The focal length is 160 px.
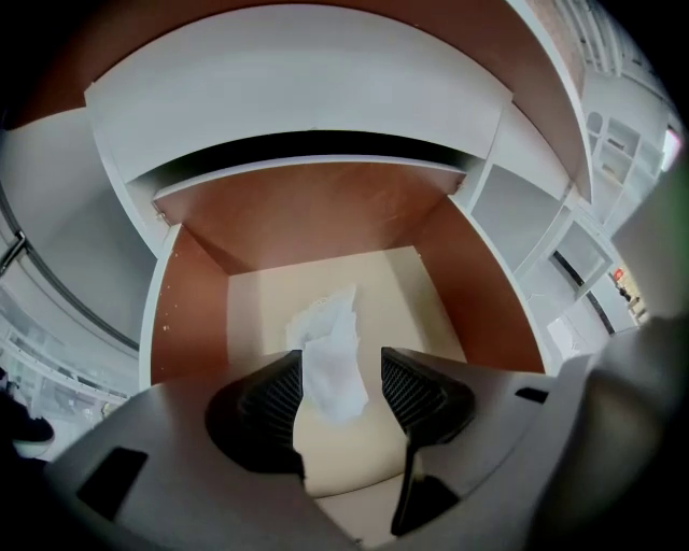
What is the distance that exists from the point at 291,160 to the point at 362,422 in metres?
0.24

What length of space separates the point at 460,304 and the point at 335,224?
0.584 ft

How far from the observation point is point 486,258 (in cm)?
13.4

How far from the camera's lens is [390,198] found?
0.15m

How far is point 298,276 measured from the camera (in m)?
0.20

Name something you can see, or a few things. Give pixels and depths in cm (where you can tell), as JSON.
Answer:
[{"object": "small crumpled white tissue", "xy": [332, 356]}, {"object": "pale floor", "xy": [388, 292], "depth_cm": 20.4}]

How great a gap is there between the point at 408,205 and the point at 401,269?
0.303 ft

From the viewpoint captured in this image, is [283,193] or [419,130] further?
[283,193]

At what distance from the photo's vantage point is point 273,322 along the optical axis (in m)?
0.17

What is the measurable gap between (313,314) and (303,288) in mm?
36

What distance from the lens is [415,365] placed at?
65mm

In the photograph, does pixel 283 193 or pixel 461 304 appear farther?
pixel 461 304

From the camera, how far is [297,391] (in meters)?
0.08

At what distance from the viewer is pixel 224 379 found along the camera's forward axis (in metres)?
0.05

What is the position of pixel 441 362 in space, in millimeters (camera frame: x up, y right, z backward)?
(-41, 44, -62)

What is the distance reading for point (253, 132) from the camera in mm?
65

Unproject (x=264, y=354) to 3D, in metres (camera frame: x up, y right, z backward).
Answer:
(-0.088, -0.086, -0.155)

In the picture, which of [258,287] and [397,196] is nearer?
[397,196]
